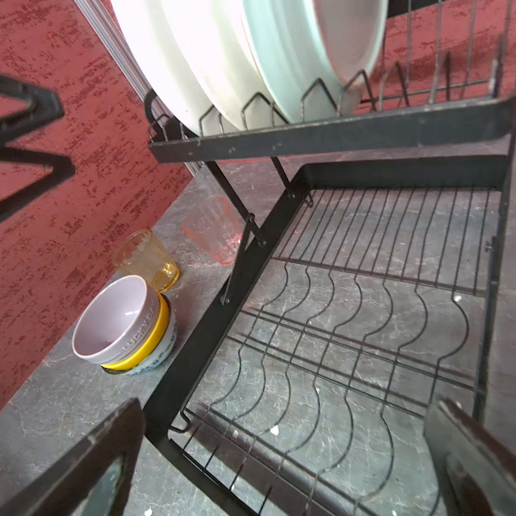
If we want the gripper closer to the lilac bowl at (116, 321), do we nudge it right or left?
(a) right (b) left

b

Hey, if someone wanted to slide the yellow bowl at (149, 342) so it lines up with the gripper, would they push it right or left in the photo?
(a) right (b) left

a

